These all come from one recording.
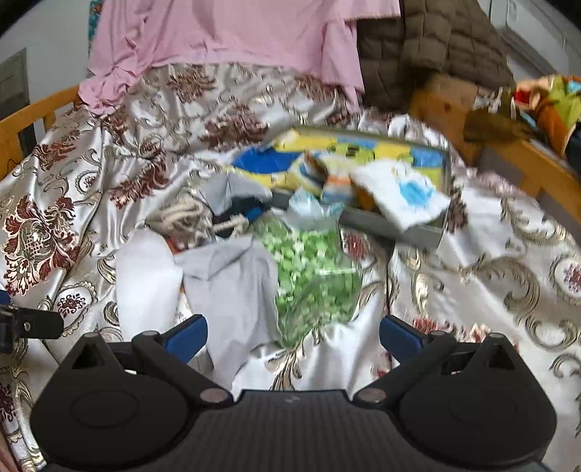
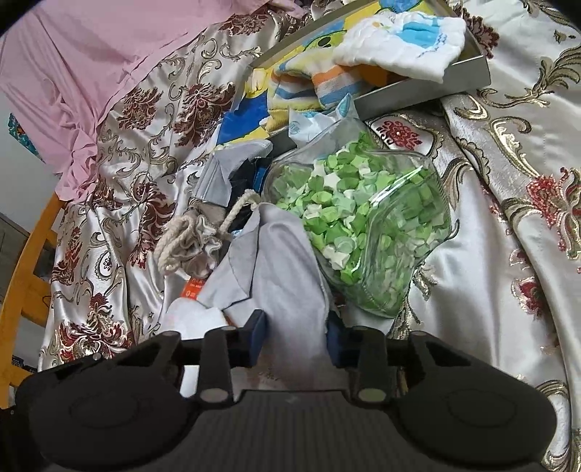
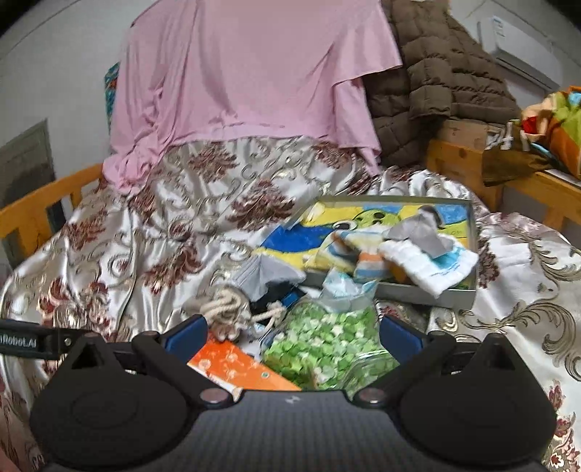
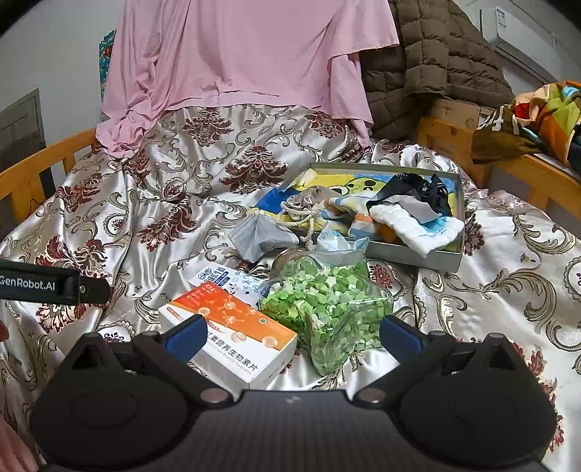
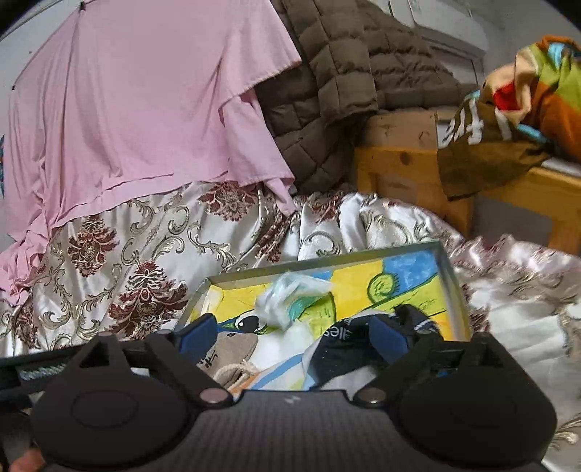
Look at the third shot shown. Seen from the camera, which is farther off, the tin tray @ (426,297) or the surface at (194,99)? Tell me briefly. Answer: The surface at (194,99) lies farther out.
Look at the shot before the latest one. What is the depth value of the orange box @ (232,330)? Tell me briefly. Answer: Roughly 0.252 metres.
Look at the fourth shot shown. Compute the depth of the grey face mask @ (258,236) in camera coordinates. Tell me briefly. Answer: Approximately 0.396 metres.
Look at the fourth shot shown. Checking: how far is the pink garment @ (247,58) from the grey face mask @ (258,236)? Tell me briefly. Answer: ~0.928 metres
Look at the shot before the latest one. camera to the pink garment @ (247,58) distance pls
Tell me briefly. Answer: Roughly 0.887 metres.
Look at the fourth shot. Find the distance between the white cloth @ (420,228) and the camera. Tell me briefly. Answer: Close to 0.336 metres.
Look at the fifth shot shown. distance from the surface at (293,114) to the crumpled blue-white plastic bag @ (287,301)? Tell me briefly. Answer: I'd say 0.527 metres.
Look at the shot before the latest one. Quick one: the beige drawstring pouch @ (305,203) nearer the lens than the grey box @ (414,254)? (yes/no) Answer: No
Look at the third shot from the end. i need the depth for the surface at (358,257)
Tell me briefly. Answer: It's roughly 0.392 metres from the lens.
